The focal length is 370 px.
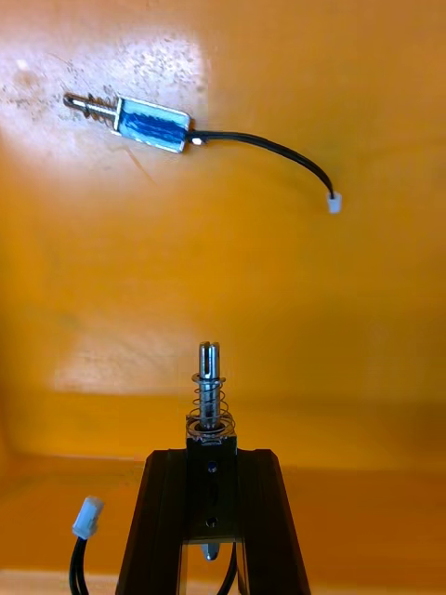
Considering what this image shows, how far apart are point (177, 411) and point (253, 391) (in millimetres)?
47

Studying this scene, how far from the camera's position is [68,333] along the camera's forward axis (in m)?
0.202

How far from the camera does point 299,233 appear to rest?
177 mm

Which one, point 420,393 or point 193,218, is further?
point 420,393

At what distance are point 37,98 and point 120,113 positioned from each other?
42mm

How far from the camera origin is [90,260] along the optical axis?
186 mm

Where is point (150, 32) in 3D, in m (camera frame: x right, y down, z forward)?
(-0.026, -0.105, 0.148)

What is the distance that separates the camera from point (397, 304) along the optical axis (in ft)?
0.616

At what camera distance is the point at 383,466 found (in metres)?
0.228

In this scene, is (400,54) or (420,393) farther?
(420,393)

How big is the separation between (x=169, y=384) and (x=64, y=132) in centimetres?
14.2

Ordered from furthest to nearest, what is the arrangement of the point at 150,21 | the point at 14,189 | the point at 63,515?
the point at 63,515 > the point at 14,189 > the point at 150,21

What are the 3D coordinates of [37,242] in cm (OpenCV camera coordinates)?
(-8.9, -2.3, 18.4)

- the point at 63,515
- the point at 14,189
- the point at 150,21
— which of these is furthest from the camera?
the point at 63,515

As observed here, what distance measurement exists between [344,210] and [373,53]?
0.211 feet

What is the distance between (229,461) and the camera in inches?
3.82

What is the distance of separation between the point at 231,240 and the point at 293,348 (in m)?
0.069

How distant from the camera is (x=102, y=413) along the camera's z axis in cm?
22.2

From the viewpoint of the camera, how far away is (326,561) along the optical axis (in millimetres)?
182

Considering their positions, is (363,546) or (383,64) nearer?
(383,64)

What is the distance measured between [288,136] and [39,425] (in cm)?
22.0

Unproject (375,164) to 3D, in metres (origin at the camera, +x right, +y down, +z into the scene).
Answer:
(0.073, -0.056, 0.163)

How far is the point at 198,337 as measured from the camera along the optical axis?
19.9cm
